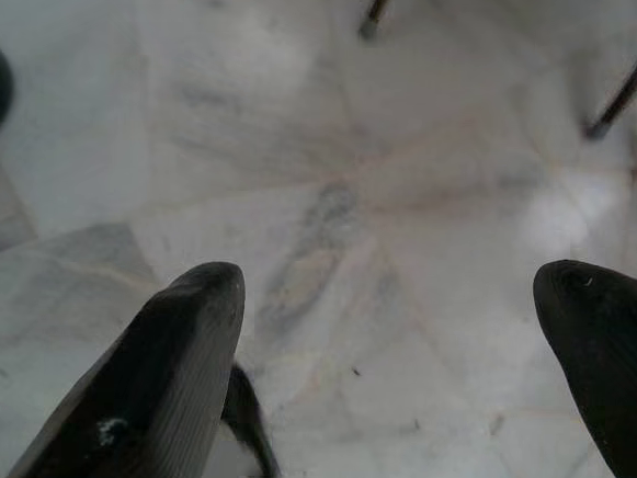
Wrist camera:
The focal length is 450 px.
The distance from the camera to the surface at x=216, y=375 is 3.2 inches.
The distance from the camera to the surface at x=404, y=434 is 26.9 inches.
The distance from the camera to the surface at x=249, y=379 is 26.2 inches.
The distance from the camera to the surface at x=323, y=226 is 28.2 inches.
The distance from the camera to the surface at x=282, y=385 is 26.5 inches.
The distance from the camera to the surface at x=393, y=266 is 28.5 inches.
